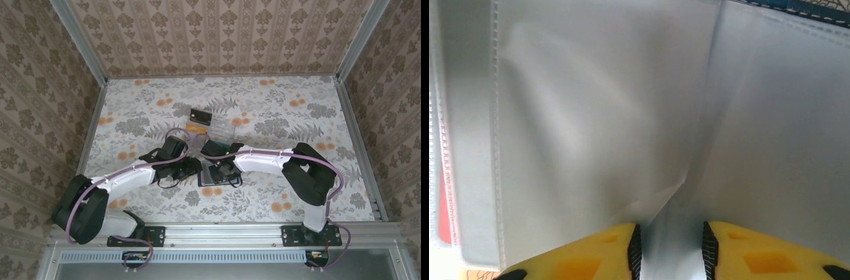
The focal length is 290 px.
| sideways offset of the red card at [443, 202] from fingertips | Left: 3.3 inches. |
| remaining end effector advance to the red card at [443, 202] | 0.6 inches. |
